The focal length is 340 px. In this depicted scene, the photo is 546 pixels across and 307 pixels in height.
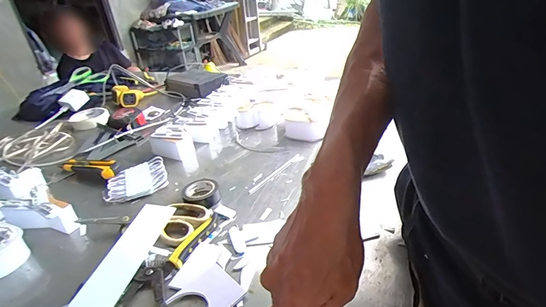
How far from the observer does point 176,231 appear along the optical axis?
0.49 metres

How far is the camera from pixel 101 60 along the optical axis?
6.718ft

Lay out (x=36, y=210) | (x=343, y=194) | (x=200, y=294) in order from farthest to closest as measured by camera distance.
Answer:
(x=36, y=210) → (x=200, y=294) → (x=343, y=194)

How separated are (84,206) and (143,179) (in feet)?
0.33

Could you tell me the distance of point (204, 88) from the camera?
944mm

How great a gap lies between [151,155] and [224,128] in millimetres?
177

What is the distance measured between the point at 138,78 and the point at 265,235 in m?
0.85

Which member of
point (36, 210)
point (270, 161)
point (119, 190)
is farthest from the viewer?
point (270, 161)

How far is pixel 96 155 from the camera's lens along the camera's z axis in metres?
0.71

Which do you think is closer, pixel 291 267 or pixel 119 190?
pixel 291 267

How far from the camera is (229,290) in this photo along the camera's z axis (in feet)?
1.25

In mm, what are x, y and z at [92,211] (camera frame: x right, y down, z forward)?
(-296, 94, 550)

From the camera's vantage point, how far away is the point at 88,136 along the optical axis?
82.6 centimetres

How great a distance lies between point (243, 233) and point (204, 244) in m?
0.06

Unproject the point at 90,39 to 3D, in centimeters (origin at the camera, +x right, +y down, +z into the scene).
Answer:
(-133.2, -82.6, 244.7)

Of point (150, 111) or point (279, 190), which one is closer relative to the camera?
point (279, 190)

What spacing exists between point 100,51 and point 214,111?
162.0 cm

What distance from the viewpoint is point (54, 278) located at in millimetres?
491

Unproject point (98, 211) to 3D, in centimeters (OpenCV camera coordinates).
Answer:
(-28.8, 9.6, 55.4)

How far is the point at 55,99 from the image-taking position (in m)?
0.96

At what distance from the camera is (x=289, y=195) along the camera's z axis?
53.8 centimetres

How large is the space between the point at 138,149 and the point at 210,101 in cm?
20.1

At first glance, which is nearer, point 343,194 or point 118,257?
point 343,194
